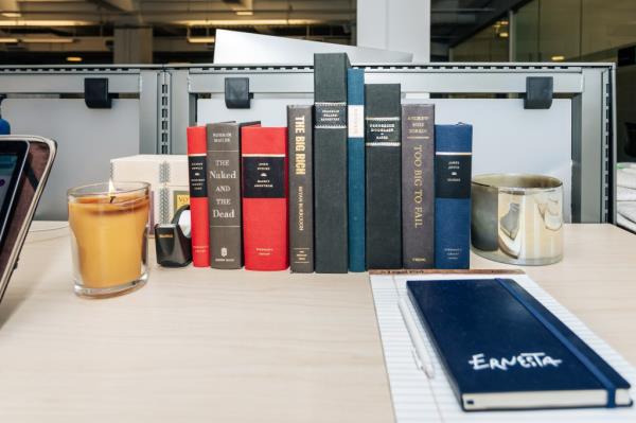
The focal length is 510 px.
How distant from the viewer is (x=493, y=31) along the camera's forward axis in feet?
21.9

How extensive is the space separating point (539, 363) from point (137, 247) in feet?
1.72

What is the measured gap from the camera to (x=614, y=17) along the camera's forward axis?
3.57m

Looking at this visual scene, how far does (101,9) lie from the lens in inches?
289

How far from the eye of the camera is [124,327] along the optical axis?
580mm

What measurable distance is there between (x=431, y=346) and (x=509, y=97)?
33.2 inches

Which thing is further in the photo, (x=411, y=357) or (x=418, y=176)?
(x=418, y=176)

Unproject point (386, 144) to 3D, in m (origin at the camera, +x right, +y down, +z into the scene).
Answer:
(0.10, -0.10, 0.78)

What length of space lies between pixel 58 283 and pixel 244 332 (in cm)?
34

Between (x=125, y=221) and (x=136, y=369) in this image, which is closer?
(x=136, y=369)

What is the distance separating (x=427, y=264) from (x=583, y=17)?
4.05 meters

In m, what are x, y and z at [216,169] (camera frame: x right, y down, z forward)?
(-0.16, -0.07, 0.80)

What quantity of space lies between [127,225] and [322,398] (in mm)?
397

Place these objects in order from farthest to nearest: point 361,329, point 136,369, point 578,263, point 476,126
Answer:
1. point 476,126
2. point 578,263
3. point 361,329
4. point 136,369

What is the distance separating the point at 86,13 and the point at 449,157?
322 inches

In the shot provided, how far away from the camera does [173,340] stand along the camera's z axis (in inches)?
21.4

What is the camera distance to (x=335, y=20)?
752cm

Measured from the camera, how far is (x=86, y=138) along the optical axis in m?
1.26

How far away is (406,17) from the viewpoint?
2.13m

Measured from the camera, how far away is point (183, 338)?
0.55 metres

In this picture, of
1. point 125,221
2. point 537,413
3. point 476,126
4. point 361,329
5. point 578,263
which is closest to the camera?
point 537,413

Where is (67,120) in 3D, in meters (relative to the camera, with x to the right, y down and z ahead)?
(-0.62, -0.23, 1.26)
